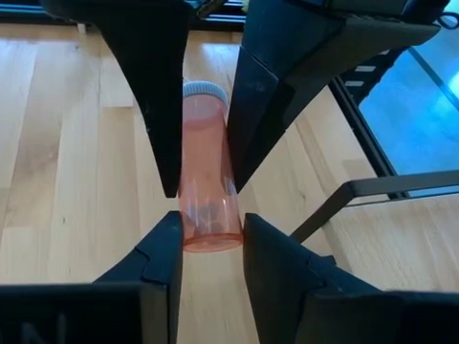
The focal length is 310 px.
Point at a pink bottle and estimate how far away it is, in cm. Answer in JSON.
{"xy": [207, 192], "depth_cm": 11.0}
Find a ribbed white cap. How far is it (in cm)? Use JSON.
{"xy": [196, 87], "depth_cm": 12.6}
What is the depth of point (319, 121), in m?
0.467
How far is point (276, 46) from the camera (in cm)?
9.9
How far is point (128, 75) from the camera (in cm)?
8.4
